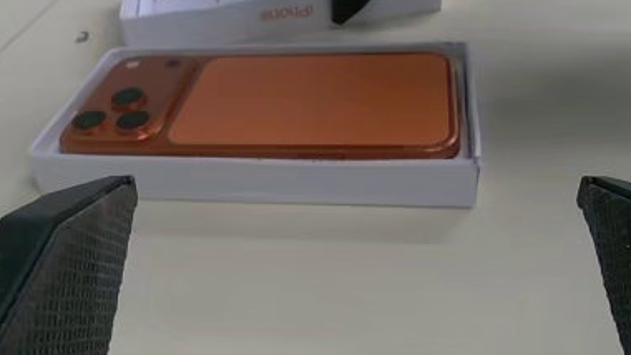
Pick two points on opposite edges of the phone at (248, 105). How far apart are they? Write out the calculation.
Actual size ≈ 15.9 cm
Edges: (82, 105), (459, 105)
Size in the image = 459 − 82 = 377 px
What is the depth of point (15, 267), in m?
0.067
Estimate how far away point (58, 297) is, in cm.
7.3
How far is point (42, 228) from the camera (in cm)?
7.4
